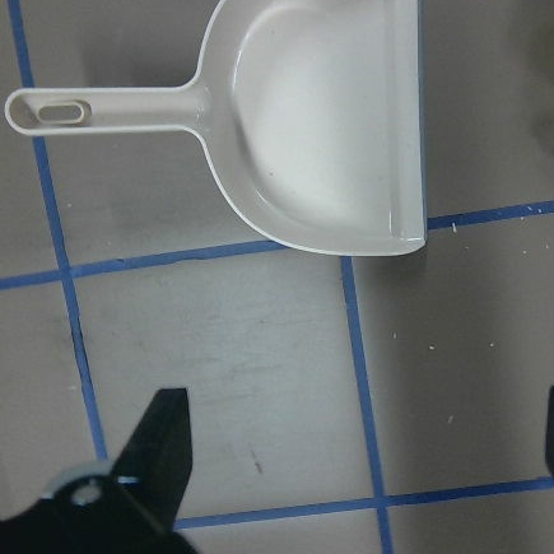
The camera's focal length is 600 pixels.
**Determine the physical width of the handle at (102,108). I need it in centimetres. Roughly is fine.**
3 centimetres

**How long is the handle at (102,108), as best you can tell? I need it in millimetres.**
133 millimetres

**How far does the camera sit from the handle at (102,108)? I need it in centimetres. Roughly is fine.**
42 centimetres

